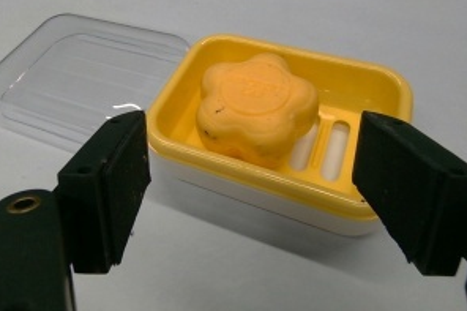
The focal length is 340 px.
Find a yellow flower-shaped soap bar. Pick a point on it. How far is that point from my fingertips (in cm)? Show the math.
Where the fingertips would meet: at (248, 147), depth ≈ 11.2 cm
Yellow flower-shaped soap bar: at (257, 108), depth ≈ 16.6 cm
Forward = object depth − fingertip depth = 16.6 − 11.2 = 5.4 cm
Right of the fingertips ≈ 0.9 cm
Down from the fingertips ≈ -1.5 cm
Distance = √(forward² + right² + down²) = √(5.4² + 0.9² + (-1.5)²) = 5.7 cm
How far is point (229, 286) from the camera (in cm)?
16.1
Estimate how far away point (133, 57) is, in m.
0.264
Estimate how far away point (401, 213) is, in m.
0.080
